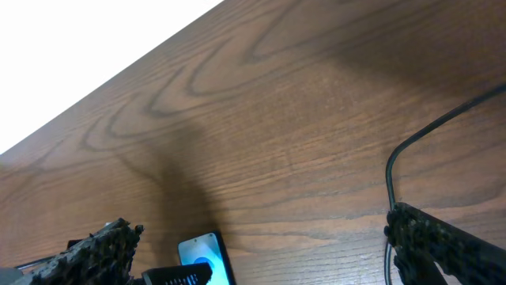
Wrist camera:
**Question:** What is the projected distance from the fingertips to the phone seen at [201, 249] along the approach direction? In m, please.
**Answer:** About 0.175 m.

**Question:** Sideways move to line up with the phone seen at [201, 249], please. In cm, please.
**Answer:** 6.6 cm left.

